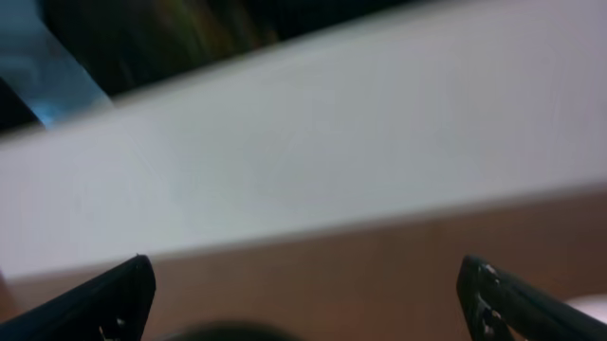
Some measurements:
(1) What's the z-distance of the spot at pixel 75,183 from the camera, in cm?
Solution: 72.6 cm
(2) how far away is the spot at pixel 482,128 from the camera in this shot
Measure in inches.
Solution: 21.1 in
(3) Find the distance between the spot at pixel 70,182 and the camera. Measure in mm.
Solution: 729 mm
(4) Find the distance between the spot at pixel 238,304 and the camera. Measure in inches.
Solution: 18.9 in
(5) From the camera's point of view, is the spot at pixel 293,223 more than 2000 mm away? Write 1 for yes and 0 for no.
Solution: 0
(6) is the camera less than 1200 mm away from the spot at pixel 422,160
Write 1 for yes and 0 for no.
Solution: 1
